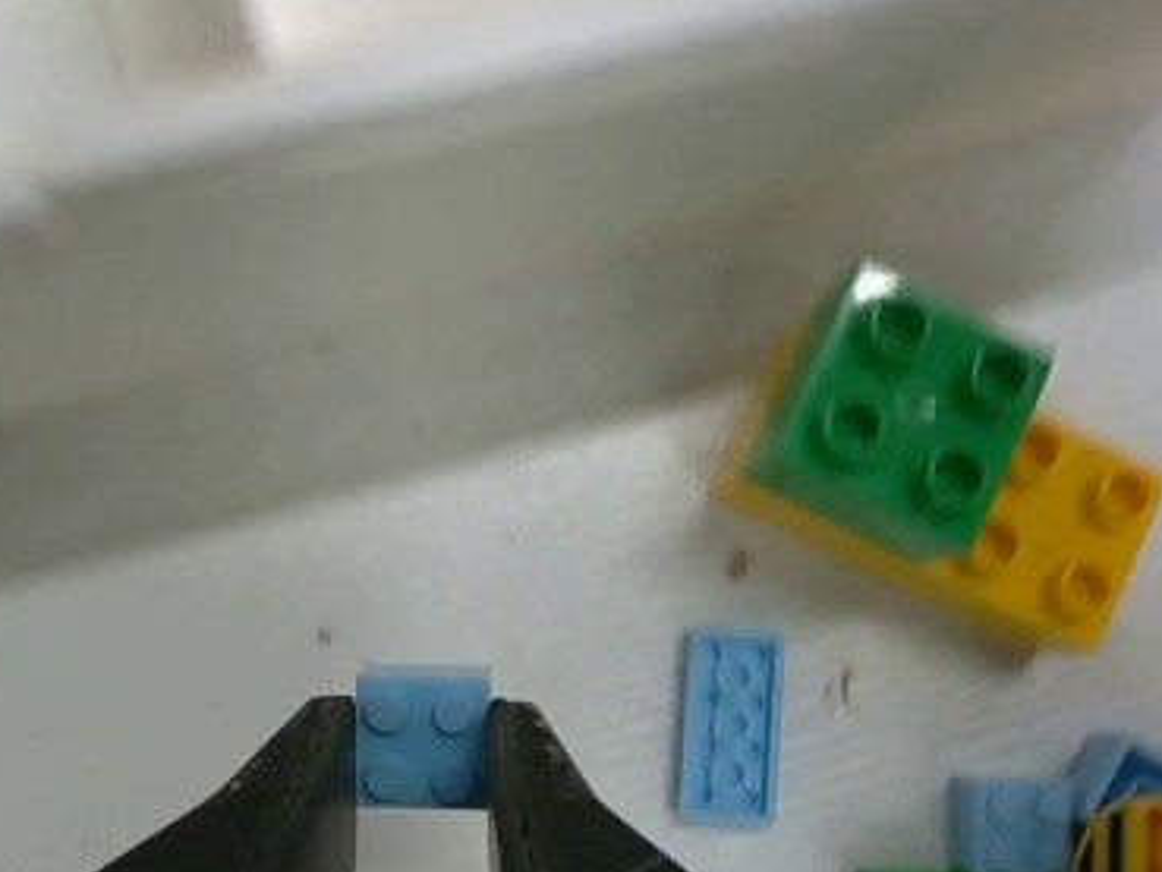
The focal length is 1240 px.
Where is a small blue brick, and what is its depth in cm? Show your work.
Location: (729, 735)
Endpoints: (726, 821), (736, 630)
Apparent size = sqrt((736 - 726)^2 + (821 - 630)^2) = 191 px
True size ≈ 3.2 cm
Depth = focal length * true size / apparent size = 1240 * 3.2 / 191 = 20.8 cm
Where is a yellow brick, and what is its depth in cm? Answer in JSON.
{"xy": [1043, 574], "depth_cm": 19.2}
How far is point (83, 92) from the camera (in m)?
0.205
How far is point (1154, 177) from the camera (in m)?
0.218
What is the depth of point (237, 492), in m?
0.205
